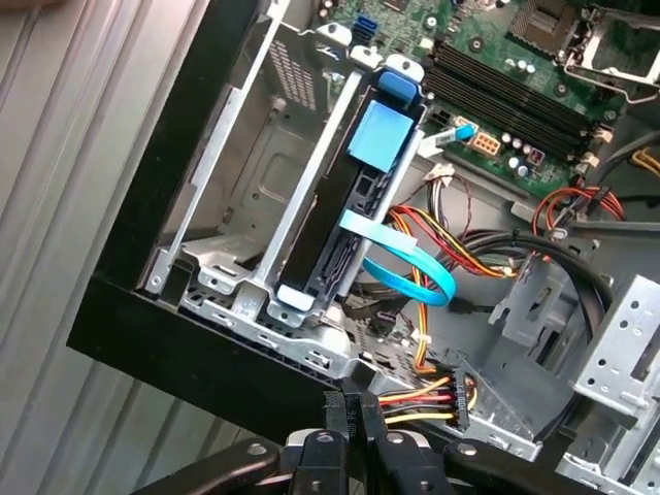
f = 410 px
point [542, 424] vs point [202, 349] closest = point [202, 349]
camera range to point [365, 69] (cm) = 18.1
point [272, 399] vs point [264, 122] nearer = point [272, 399]
depth at point [120, 63] (cm) = 33.2
point [46, 323] z-depth (cm) = 35.5
